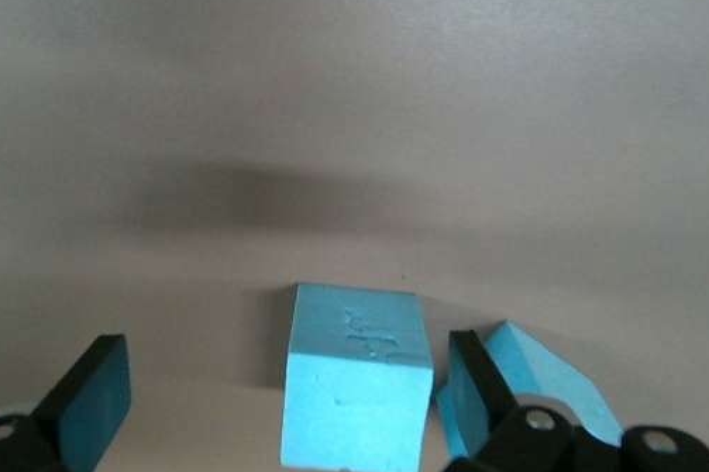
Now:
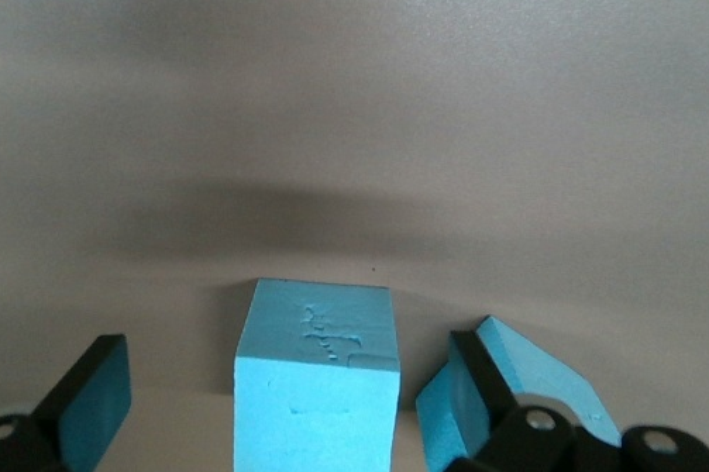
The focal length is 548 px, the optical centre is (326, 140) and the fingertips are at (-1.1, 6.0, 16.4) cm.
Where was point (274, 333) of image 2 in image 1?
[319, 333]
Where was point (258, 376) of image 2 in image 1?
[308, 371]
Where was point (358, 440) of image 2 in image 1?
[394, 429]
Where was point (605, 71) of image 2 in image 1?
[604, 75]
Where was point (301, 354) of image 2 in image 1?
[345, 352]
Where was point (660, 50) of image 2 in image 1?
[659, 60]
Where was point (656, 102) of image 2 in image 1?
[654, 105]
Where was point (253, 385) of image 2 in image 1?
[302, 378]
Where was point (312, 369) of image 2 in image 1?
[355, 365]
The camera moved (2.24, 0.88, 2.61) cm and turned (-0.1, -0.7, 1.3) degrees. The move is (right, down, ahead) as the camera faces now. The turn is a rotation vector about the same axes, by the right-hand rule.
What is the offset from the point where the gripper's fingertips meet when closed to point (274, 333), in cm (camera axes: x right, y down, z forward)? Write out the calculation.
In image 1: (319, 333)
Lens distortion: small
With the camera's turn undone = (319, 333) rotated by (0.1, 0.7, -1.3) degrees = (330, 332)
Parallax in x = 330 − 274 = 56 px
Pixels from centre = 330 − 326 = 4 px
Depth = (focal length × move right − pixels from centre × move ahead) ÷ parallax = (548 × 2.24 − 4 × 2.61) ÷ 56 = (1227.52 − 10.44) ÷ 56 = 1217.08 ÷ 56 = 21.7 cm
Right of the camera = (x − centre x) × depth ÷ focal length = (274 − 326) × 21.7 ÷ 548 = -2.1 cm
Down from the camera = (y − centre y) × depth ÷ focal length = (333 − 140) × 21.7 ÷ 548 = 7.6 cm
Offset = (right, down, depth) − fingertips = (-2.1, 7.6, 21.7) − (-1.1, 6.0, 16.4) = (-1.0, 1.6, 5.3) cm
Between the fingers? no
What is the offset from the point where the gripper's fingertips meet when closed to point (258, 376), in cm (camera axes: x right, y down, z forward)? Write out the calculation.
In image 1: (308, 371)
Lens distortion: small
With the camera's turn undone = (308, 371) rotated by (0.1, 0.7, -1.3) degrees = (320, 370)
Parallax in x = 320 − 258 = 62 px
Pixels from centre = 320 − 326 = -6 px
Depth = (focal length × move right − pixels from centre × move ahead) ÷ parallax = (548 × 2.24 − (-6) × 2.61) ÷ 62 = (1227.52 − (-15.66)) ÷ 62 = 1243.18 ÷ 62 = 20.1 cm
Right of the camera = (x − centre x) × depth ÷ focal length = (258 − 326) × 20.1 ÷ 548 = -2.5 cm
Down from the camera = (y − centre y) × depth ÷ focal length = (376 − 140) × 20.1 ÷ 548 = 8.7 cm
Offset = (right, down, depth) − fingertips = (-2.5, 8.7, 20.1) − (-1.1, 6.0, 16.4) = (-1.4, 2.7, 3.7) cm
Between the fingers? no
